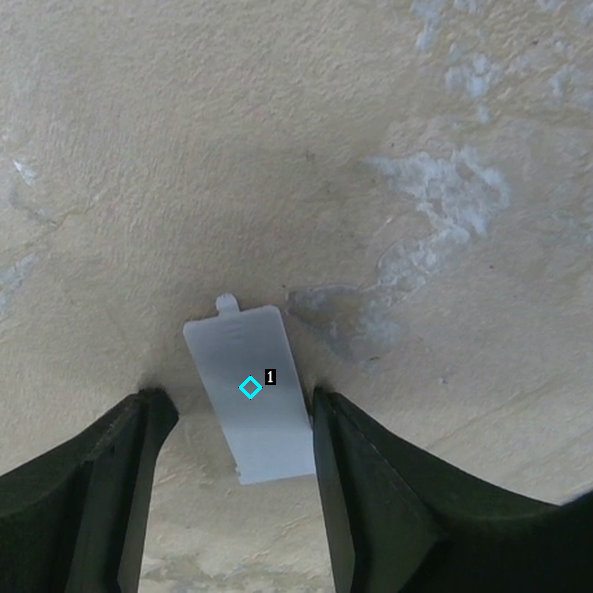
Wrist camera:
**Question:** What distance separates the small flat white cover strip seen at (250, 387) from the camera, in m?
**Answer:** 0.147

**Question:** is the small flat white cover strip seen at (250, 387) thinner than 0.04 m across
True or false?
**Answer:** True.

